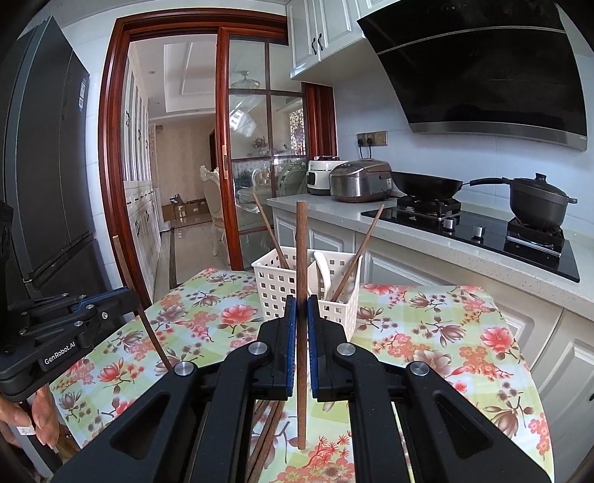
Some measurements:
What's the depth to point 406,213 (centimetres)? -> around 83.7 cm
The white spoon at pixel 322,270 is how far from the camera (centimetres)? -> around 36.6 cm
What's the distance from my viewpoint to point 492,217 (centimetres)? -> around 72.7 cm
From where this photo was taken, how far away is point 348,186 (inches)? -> around 43.1 in
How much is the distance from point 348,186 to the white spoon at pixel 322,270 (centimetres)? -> around 82.0 cm
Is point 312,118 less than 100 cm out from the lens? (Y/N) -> N
